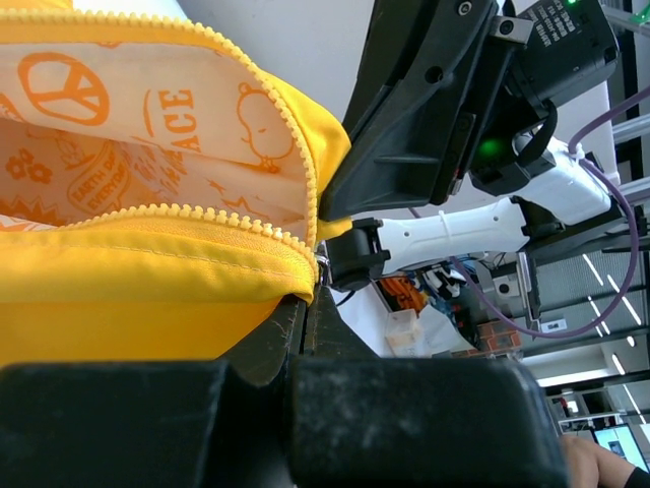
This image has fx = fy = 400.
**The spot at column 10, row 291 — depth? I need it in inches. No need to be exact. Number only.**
4

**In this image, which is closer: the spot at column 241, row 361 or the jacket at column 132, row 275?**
spot at column 241, row 361

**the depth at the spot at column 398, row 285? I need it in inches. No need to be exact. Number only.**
42

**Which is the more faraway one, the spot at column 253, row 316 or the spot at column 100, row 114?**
spot at column 100, row 114

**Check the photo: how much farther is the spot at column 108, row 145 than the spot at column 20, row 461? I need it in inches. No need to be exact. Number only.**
6

